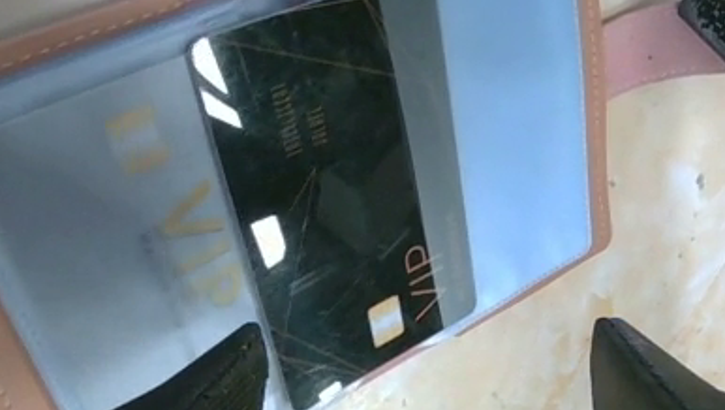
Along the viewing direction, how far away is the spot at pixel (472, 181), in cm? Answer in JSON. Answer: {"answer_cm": 19.0}
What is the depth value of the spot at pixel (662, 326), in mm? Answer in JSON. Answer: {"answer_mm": 276}
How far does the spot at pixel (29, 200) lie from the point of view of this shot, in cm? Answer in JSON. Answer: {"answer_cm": 14.2}
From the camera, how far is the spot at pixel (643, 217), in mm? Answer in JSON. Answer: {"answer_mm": 249}
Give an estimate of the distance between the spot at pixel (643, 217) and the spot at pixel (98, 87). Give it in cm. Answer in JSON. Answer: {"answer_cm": 17.2}
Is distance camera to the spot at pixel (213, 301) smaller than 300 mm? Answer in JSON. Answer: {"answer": true}
